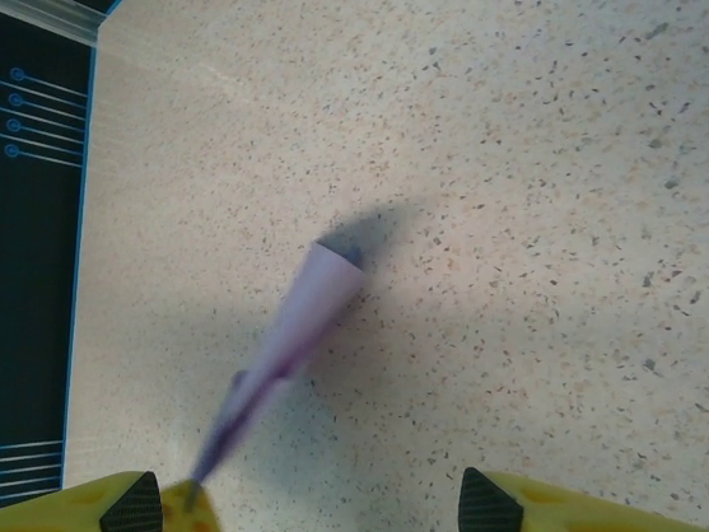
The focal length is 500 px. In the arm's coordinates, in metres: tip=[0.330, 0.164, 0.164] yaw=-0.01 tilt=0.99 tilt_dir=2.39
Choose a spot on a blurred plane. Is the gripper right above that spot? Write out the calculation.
Blurred plane: at (289, 331)
Where the gripper would land: (607, 431)
Offset right in the picture ≈ -0.164 m
Offset up in the picture ≈ 0.051 m
Picture right, in the arm's axes = (cos(yaw), sin(yaw)) = (cos(-0.01), sin(-0.01)) = (1.000, -0.010)
Picture up, in the arm's axes = (-sin(yaw), cos(yaw)) = (0.010, 1.000)
Move = offset right × picture right + offset up × picture up = -0.164 × (1.000, -0.010) + 0.051 × (0.010, 1.000) = (-0.163, 0.053) m
Target = tip + move = (0.330, 0.164) + (-0.163, 0.053) = (0.167, 0.217) m
Length of the move = √((-0.163)² + 0.053²) = 0.171 m
Lined up (within 0.02 m)? 0.171 ≥ 0.02, so no
